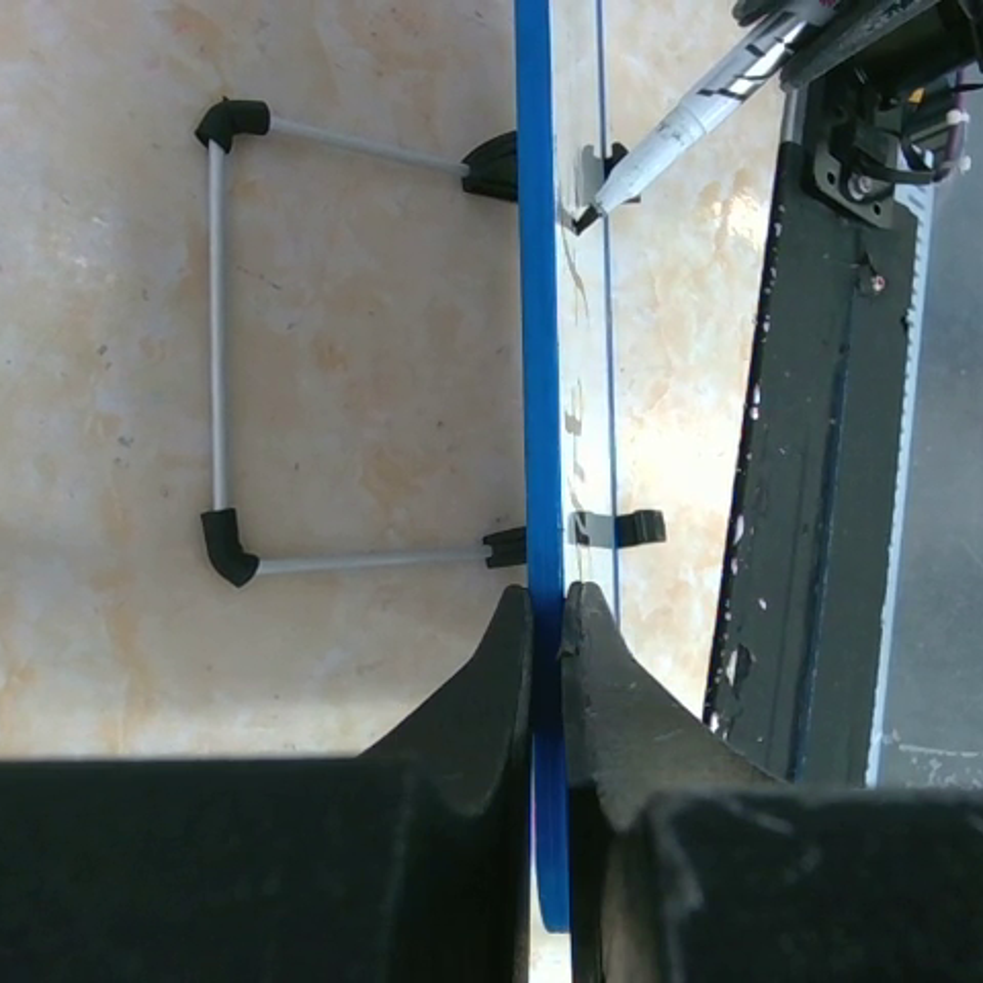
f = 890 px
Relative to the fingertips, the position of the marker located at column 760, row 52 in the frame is higher.
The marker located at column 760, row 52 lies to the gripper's right.
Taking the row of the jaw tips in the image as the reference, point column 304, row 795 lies below it.
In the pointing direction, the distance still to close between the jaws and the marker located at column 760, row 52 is 0.111 m.
